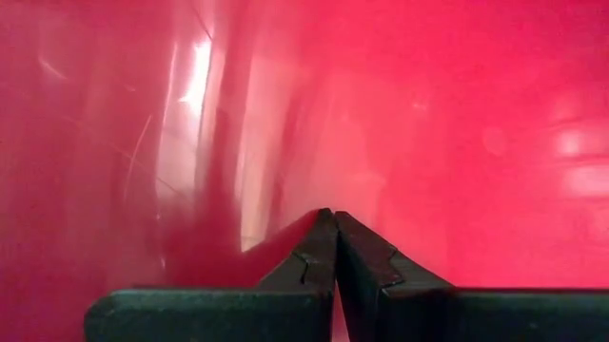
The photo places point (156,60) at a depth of 93 millimeters.
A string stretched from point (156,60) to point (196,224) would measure 52 millimeters.
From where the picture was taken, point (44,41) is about 85 millimeters away.
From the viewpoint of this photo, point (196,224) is 96 millimeters away.
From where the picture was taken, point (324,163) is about 108 millimeters away.
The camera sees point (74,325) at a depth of 87 millimeters.
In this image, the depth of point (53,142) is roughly 86 millimeters.
